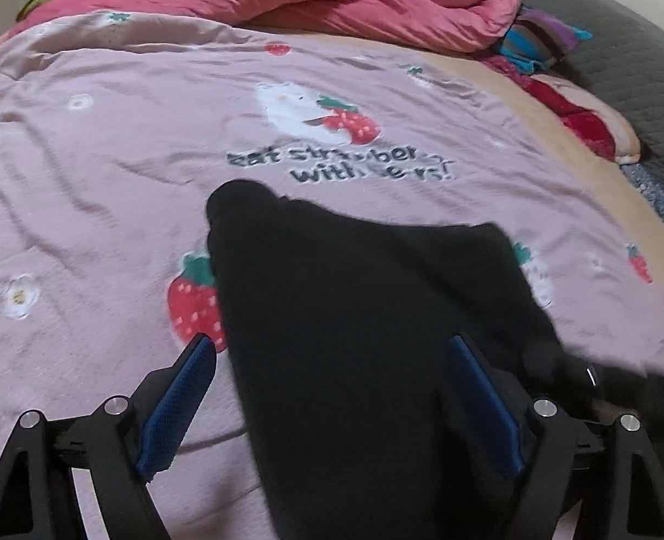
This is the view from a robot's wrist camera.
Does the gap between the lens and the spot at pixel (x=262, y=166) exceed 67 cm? No.
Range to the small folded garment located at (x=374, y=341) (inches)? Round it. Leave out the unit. 6
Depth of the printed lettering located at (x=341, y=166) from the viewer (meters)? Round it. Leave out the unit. 0.31
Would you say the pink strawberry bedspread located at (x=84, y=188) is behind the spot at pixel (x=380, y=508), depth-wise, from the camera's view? Yes.
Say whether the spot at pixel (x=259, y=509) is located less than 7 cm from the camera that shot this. No.
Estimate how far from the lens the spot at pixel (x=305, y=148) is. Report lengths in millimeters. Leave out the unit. 320
